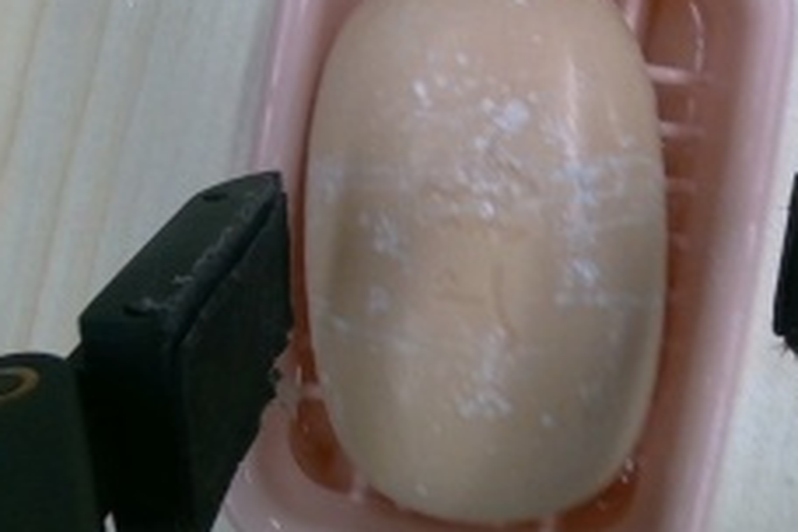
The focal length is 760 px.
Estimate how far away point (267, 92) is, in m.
0.135
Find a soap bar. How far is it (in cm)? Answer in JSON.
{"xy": [488, 169], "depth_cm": 11.2}
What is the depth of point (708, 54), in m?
0.131
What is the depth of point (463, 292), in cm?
11.3
